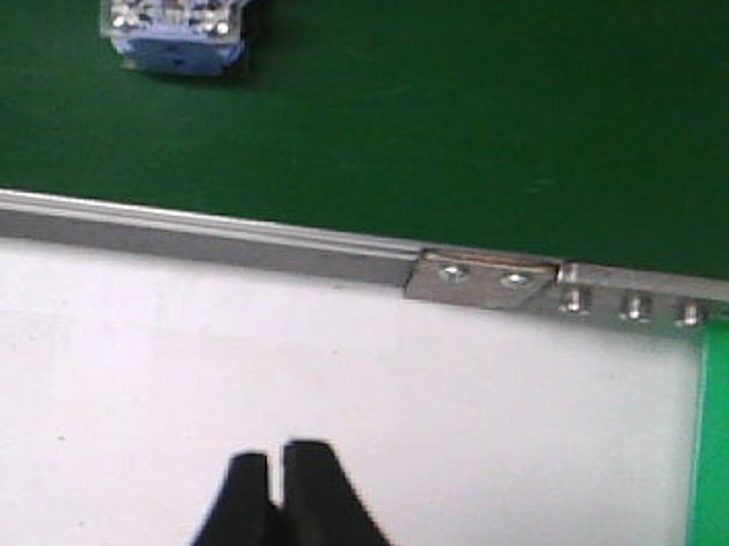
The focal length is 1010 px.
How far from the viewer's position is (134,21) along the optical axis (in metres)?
0.23

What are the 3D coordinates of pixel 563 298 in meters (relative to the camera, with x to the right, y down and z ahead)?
(0.050, 0.006, 0.263)

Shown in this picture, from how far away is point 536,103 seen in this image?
257 millimetres

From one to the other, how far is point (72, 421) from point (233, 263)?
0.227 feet

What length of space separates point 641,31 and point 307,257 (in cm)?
10.2

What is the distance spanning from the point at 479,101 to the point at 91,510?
0.17 m

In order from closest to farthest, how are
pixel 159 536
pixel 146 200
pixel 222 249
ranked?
pixel 146 200 < pixel 222 249 < pixel 159 536

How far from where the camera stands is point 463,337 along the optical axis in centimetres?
31.6

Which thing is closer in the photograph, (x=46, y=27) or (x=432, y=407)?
(x=46, y=27)

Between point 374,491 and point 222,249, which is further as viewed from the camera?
point 374,491

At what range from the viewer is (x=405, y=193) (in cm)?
25.2

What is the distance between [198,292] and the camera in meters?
0.31

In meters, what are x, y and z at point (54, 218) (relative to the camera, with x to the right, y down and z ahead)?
(-0.081, -0.014, 0.257)

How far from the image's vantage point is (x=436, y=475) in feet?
1.01

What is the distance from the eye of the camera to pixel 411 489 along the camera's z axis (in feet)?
1.01

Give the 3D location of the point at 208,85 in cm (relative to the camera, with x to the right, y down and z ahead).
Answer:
(-3.9, -4.7, 25.2)

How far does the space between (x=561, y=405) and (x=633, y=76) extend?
105 mm

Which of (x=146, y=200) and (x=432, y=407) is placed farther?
(x=432, y=407)

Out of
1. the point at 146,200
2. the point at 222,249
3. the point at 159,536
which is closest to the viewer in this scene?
the point at 146,200

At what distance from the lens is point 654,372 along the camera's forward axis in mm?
318

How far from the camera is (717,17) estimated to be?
262 mm

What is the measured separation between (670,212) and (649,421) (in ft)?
0.28

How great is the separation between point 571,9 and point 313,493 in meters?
0.19
